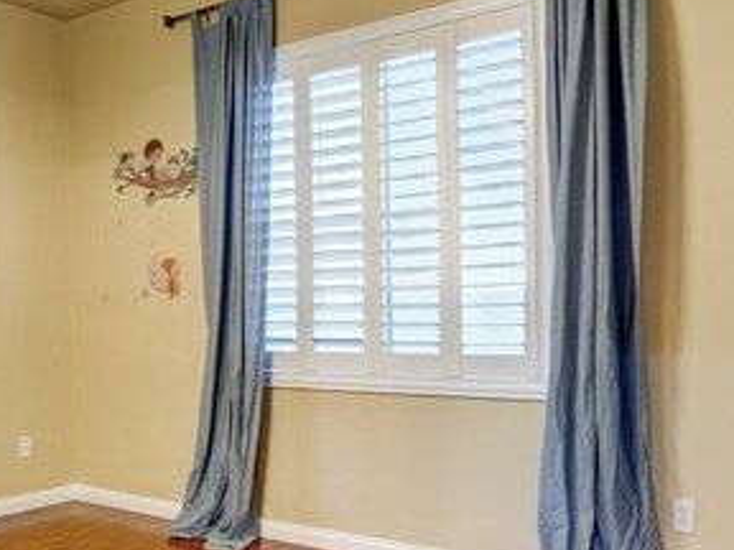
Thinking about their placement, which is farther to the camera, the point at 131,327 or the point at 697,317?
the point at 131,327

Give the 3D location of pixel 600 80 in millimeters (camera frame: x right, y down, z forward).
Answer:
(807, -690, 3211)

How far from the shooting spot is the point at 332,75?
13.2ft

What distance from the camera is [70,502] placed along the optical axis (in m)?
4.76

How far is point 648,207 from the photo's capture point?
3.27m

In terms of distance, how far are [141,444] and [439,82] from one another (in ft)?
8.33

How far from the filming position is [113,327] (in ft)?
15.6

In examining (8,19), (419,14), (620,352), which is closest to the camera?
(620,352)

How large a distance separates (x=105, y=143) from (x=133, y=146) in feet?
0.77

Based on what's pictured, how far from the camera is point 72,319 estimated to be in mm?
4909

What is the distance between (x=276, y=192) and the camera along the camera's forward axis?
414 centimetres

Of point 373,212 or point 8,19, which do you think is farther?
point 8,19

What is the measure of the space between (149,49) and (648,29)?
263cm

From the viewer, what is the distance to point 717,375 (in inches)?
125

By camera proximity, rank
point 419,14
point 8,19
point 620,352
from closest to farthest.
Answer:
1. point 620,352
2. point 419,14
3. point 8,19

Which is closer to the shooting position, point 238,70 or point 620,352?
point 620,352

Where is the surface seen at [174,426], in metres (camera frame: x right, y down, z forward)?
(-1.06, 0.83, 4.50)

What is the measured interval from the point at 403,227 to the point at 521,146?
60 centimetres

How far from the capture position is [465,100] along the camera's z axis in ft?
12.0

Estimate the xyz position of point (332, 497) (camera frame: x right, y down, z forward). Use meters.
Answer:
(-0.17, 1.05, 3.96)

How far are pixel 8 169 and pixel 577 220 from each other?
10.2ft

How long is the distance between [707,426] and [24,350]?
3.46m

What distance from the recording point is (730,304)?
3159 mm
